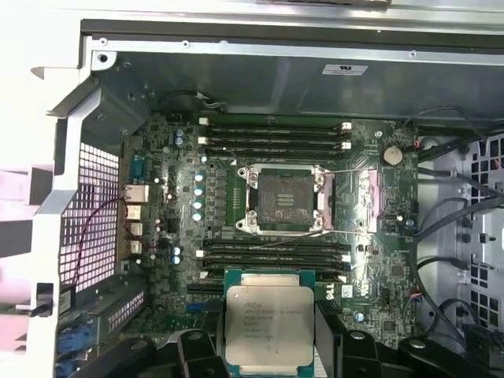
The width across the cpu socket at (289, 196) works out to 3.4 inches.
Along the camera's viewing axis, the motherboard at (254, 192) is 13.1 inches out.
